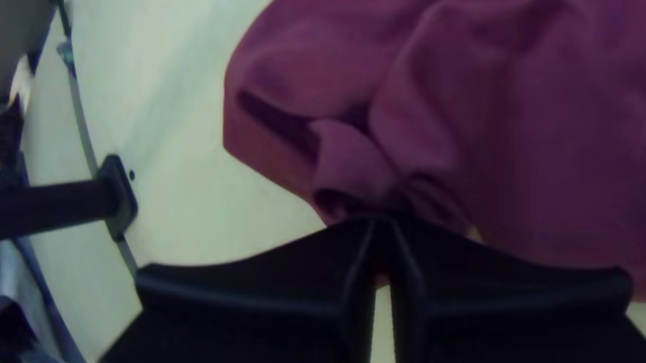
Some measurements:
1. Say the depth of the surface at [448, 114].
Seen from the camera, the surface at [448, 114] lies at a depth of 3.8 inches.
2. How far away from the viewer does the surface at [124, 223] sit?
The camera's distance to the surface at [124, 223] comes out to 8.2 inches.
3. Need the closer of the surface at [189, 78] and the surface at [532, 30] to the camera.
Comparing the surface at [189, 78] with the surface at [532, 30], the nearer to the camera is the surface at [532, 30].
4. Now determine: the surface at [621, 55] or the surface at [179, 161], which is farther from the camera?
Between the surface at [621, 55] and the surface at [179, 161], the one lying at greater depth is the surface at [179, 161].
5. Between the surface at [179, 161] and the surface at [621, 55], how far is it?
Between the surface at [621, 55] and the surface at [179, 161], the distance is 7.8 inches.
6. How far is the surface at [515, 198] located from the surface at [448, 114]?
Measured in 3D, the distance from the surface at [515, 198] to the surface at [448, 114] is 1.3 inches.
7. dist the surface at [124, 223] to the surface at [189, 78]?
The actual distance between the surface at [124, 223] and the surface at [189, 78] is close to 4.5 inches.
